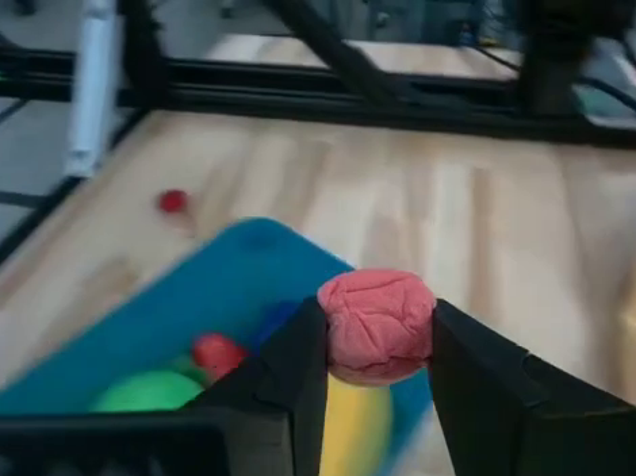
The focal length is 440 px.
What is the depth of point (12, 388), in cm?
15.9
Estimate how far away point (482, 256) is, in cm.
28.6
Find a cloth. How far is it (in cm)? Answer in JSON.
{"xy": [378, 303], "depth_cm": 9.3}
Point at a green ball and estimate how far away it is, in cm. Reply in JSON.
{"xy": [154, 391], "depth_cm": 17.6}
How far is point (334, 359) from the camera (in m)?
0.091
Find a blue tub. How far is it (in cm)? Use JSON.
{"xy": [260, 268], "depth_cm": 23.5}
